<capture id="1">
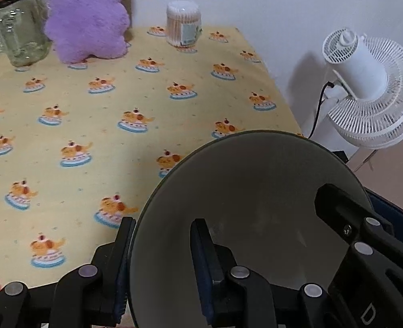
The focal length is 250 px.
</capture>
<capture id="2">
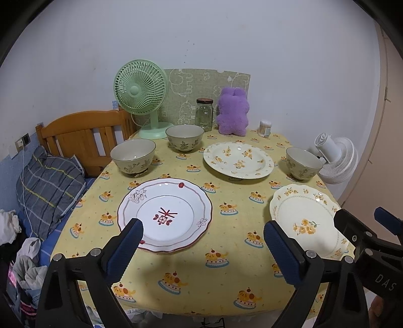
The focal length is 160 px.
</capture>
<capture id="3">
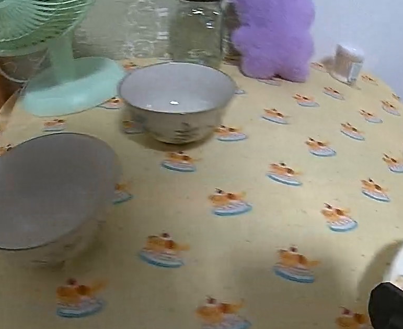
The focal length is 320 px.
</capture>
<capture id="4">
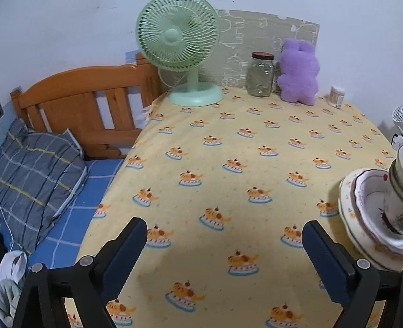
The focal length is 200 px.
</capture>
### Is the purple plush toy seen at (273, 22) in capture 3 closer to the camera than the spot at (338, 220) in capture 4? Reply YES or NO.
NO

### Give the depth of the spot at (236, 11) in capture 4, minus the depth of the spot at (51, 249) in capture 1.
298 mm

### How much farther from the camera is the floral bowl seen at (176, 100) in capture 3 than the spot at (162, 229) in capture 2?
127 mm

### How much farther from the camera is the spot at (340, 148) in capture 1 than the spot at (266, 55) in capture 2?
669 mm

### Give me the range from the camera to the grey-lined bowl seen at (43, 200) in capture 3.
~256 mm

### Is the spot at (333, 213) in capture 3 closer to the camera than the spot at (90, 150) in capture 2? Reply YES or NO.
YES

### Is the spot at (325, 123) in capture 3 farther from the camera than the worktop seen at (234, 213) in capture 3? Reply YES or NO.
YES

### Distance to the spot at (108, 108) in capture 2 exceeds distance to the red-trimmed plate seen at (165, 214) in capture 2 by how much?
~363 mm

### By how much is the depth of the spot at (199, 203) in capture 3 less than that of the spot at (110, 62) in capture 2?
201 mm

